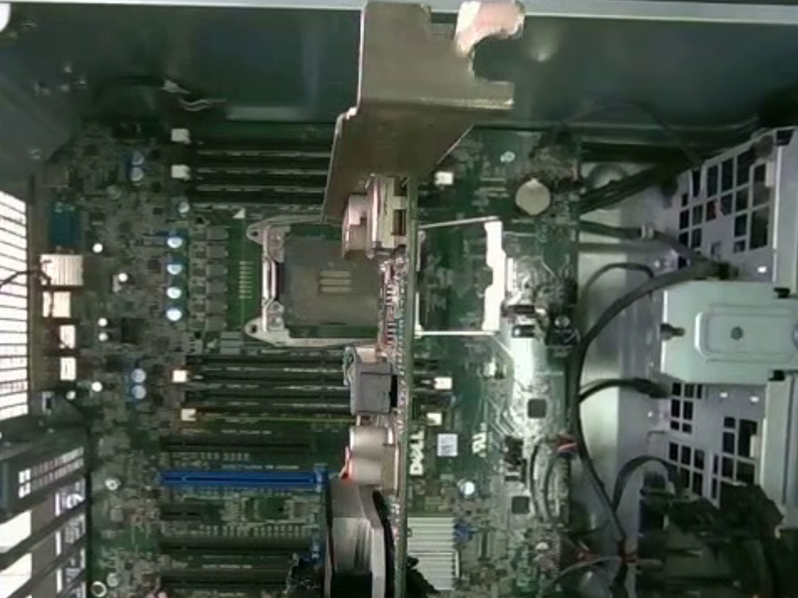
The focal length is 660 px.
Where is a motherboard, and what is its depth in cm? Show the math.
Position in the image: (220, 319)
Edges: (61, 389), (562, 366)
Span in the image = sqrt((562 - 61)^2 + (389 - 366)^2) = 502 px
True span ≈ 29.3 cm
Distance = focal length * true span / span in the image = 660 * 29.3 / 502 = 38.5 cm
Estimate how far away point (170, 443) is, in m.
0.387
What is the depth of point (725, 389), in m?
0.345
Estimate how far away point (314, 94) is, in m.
0.343
